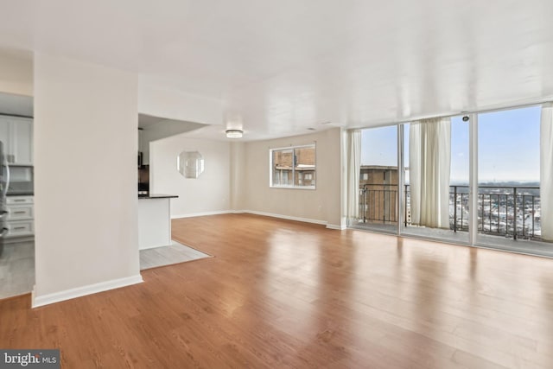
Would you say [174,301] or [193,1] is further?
[174,301]

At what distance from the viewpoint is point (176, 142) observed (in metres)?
8.12

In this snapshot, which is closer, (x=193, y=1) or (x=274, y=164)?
(x=193, y=1)

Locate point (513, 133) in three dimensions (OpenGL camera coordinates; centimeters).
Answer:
(395, 85, -466)

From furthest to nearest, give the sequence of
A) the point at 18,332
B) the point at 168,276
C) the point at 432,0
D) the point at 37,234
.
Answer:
1. the point at 168,276
2. the point at 37,234
3. the point at 18,332
4. the point at 432,0

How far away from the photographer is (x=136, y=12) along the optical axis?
77.3 inches

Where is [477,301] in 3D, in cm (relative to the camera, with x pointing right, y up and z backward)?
(197, -114, -275)

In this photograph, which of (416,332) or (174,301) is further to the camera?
(174,301)

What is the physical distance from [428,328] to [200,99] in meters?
3.79

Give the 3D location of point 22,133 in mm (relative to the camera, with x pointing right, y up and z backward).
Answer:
(-4588, 922, -5066)

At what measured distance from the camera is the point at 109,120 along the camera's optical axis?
301 cm

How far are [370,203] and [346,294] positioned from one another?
4.60m

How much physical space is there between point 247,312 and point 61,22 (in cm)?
276

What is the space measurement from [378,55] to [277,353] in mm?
2680

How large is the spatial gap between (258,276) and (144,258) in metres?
1.91

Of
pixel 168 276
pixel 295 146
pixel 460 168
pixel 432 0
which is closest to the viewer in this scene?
pixel 432 0

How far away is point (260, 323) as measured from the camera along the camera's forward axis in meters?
2.33

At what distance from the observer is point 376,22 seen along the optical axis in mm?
2098

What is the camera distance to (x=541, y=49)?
2.50 m

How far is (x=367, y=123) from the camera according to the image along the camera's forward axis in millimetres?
6039

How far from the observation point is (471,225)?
4.94m

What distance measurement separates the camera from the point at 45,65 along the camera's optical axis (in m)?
2.65

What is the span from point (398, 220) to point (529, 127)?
2652 millimetres
